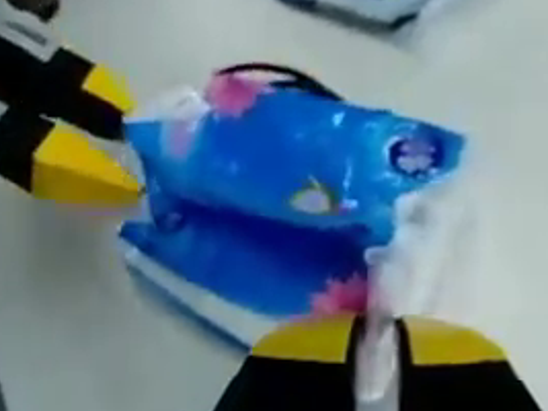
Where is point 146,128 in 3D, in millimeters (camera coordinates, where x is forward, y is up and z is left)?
(183, 31, 56)

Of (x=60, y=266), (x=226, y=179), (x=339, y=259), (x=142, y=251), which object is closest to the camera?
(x=339, y=259)

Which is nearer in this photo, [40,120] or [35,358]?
[40,120]

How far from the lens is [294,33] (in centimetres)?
25.7

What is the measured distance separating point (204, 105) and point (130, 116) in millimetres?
35

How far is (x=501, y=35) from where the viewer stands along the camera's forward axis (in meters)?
0.197

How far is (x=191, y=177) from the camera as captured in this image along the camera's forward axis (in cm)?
17.6

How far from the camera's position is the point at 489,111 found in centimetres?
18.0

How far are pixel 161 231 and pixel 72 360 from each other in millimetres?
95

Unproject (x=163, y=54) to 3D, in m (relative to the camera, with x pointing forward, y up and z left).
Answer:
(0.301, 0.106, 0.085)

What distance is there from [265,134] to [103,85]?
0.275ft

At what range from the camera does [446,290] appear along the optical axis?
0.153m

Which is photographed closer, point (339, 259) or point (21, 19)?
point (339, 259)

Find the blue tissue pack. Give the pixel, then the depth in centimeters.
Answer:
(290, 179), 16.3 centimeters

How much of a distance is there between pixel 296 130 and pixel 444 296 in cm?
8.7

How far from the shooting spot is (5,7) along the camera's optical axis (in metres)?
0.175

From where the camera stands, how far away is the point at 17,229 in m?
0.270

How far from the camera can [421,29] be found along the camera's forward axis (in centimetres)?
22.0
